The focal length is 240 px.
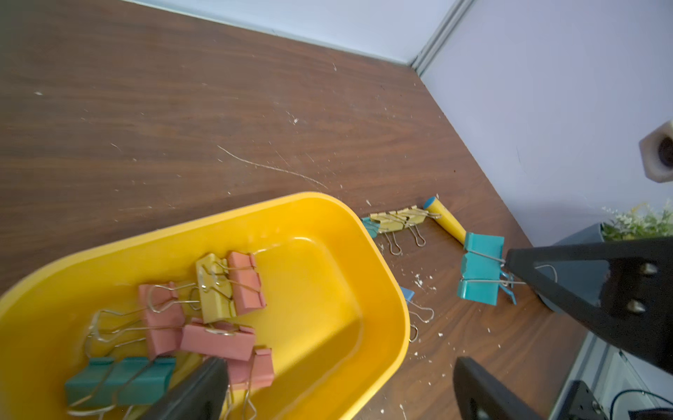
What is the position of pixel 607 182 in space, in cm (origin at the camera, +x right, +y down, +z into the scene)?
(50.1, -7.7, 43.6)

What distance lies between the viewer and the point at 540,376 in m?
0.35

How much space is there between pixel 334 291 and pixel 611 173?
555 millimetres

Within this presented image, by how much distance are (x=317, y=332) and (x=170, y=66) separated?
1.168ft

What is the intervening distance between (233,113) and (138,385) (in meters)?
0.29

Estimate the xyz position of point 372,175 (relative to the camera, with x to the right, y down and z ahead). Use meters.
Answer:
(0.058, -0.076, 0.382)

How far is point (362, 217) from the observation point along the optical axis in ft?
1.10

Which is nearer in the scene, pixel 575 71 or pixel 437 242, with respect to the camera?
pixel 437 242

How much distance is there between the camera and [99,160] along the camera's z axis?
0.22 meters

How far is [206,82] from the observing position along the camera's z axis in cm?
31.6

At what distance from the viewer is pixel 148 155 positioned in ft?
0.80

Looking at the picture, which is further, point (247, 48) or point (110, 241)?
point (247, 48)

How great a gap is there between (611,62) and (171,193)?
2.297 feet

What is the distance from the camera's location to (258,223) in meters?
0.21

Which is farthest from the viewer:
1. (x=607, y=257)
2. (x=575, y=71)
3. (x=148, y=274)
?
(x=575, y=71)

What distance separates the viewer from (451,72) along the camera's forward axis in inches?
23.54

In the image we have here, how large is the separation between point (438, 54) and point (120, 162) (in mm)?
706

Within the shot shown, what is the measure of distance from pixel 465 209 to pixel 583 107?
0.28 meters

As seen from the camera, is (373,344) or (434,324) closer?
(373,344)

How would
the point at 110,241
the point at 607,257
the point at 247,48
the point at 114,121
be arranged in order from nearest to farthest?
the point at 607,257
the point at 110,241
the point at 114,121
the point at 247,48

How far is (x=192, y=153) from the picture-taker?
265mm

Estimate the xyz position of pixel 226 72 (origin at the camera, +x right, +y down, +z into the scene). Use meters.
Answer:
(-0.159, -0.207, 0.340)

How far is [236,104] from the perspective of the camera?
0.32 m
